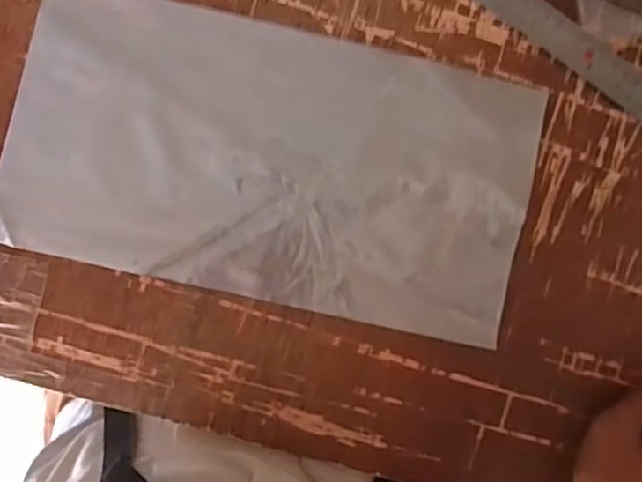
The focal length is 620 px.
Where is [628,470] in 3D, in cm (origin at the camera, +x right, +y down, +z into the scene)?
(20.7, 15.3, 44.4)

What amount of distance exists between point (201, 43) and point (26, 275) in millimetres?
201

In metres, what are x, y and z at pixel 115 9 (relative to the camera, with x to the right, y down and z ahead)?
(-0.143, -0.162, 0.415)

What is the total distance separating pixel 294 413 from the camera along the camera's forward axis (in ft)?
1.512

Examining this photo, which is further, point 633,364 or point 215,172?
point 633,364

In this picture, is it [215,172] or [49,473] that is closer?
[215,172]

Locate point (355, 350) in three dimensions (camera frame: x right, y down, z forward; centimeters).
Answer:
(2.4, 7.7, 46.3)

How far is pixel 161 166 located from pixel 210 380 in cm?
15.5

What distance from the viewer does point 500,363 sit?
18.66 inches

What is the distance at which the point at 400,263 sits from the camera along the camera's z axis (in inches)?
18.14

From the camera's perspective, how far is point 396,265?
0.461 meters

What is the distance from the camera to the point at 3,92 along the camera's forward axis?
1.371 ft

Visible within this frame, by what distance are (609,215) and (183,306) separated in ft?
1.065

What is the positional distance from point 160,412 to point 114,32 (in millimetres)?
269

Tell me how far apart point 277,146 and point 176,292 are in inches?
4.95

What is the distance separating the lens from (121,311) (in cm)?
44.1

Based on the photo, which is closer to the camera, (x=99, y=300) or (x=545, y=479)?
(x=99, y=300)

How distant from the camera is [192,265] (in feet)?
1.450

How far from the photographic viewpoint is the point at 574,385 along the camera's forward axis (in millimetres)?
487

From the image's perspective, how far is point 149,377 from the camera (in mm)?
448

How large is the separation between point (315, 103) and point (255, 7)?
8.2cm
